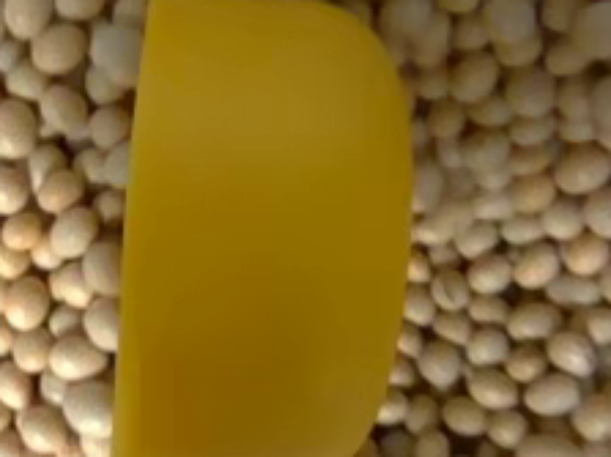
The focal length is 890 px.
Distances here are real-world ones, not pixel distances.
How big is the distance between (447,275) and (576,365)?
0.022 metres

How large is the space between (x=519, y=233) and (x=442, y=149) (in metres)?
0.016

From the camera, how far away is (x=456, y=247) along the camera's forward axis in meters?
0.136

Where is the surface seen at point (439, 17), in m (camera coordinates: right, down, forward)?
(0.017, -0.028, 0.129)

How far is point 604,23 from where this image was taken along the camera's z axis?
5.14 inches

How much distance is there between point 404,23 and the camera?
0.127 meters

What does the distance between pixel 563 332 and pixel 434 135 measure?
35 millimetres

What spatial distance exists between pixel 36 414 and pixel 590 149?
0.279ft

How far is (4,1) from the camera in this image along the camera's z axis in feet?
0.384

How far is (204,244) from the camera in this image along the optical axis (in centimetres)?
9.9

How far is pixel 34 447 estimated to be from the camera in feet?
0.406

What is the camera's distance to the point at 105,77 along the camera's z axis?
0.393ft

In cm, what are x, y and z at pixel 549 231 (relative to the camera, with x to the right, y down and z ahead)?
(3.3, 0.1, 13.6)

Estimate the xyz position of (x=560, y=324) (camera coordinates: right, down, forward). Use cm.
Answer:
(3.6, 1.4, 14.1)

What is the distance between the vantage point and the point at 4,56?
0.390ft

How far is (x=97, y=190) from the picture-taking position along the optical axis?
0.123 m
